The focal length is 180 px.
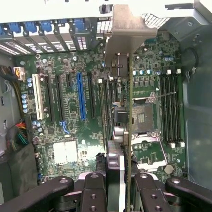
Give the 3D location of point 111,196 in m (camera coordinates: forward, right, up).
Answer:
(0.118, 0.004, -0.059)

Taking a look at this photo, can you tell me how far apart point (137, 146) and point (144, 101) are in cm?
9.4

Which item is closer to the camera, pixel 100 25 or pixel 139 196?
pixel 139 196

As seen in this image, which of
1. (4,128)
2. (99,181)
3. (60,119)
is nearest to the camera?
(99,181)

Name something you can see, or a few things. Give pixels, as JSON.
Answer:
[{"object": "gpu", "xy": [129, 99]}]

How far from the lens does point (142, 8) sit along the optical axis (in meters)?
0.208

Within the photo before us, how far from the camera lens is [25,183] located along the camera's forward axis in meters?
0.288

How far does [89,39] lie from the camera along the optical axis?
0.289m

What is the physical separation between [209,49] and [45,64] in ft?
0.934

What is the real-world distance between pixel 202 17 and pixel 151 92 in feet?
0.545

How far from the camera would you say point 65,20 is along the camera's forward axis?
9.31 inches

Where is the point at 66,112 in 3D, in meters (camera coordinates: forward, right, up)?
(0.361, -0.079, -0.013)

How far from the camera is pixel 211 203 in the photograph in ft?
0.263

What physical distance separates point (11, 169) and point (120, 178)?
0.197 metres

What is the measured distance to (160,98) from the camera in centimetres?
37.2

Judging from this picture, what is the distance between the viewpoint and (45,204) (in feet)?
0.280

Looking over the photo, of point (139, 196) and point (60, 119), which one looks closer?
point (139, 196)

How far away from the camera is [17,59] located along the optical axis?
34.6 centimetres
